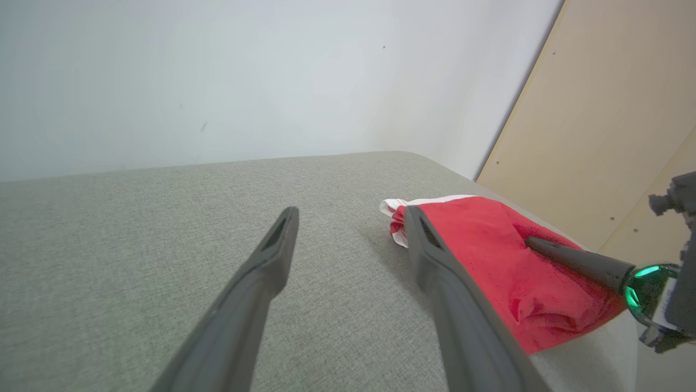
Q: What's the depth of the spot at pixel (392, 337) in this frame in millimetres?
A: 172 millimeters
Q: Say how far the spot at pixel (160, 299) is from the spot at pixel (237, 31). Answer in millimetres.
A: 395 millimeters
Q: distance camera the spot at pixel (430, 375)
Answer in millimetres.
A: 158 millimeters
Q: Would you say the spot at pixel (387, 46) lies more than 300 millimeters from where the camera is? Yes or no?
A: yes
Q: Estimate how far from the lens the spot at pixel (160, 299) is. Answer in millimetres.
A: 153 millimeters
